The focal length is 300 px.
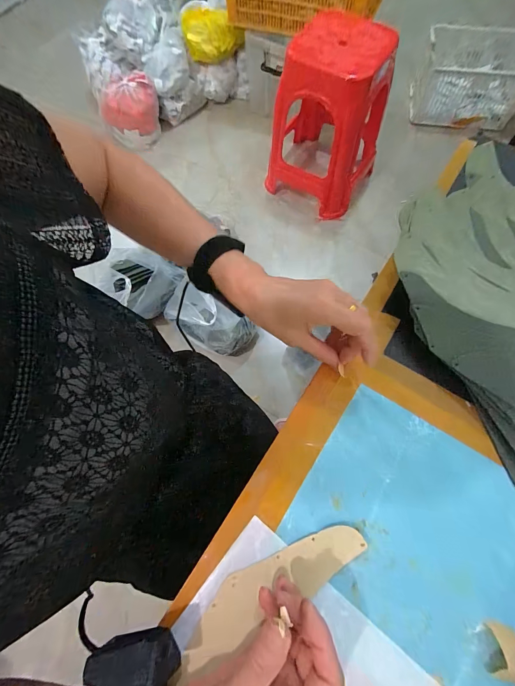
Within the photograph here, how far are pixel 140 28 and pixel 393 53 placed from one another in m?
1.307

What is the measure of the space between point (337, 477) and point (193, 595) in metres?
0.165

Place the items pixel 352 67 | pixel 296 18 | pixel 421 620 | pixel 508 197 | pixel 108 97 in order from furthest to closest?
pixel 108 97, pixel 296 18, pixel 352 67, pixel 508 197, pixel 421 620

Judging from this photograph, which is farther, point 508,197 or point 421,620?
point 508,197

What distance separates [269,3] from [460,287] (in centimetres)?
173.3

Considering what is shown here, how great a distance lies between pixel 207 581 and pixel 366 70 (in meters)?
1.337

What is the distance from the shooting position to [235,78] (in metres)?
1.629

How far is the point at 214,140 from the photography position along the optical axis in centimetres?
162.8

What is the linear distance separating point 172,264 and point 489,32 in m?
1.785

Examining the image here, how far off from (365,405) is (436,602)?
0.569 ft

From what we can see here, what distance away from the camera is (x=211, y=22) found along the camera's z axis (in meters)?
1.566

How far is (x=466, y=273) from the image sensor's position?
29.9 centimetres

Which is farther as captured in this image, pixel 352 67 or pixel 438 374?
pixel 352 67

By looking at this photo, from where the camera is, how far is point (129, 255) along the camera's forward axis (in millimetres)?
1078

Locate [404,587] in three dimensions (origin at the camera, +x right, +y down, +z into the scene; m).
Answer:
(0.129, 0.217, 0.252)

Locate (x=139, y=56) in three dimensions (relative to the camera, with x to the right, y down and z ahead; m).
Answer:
(-0.603, -1.443, 1.564)

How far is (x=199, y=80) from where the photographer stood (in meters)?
1.696

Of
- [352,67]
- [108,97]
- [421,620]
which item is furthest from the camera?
[108,97]

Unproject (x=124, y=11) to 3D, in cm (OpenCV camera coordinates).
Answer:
(-65.9, -162.6, 153.2)

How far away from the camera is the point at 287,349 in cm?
108.1

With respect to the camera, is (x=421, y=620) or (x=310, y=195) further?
(x=310, y=195)

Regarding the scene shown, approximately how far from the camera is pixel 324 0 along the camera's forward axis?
3.923 ft

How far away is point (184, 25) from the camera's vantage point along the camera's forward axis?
1.573 m
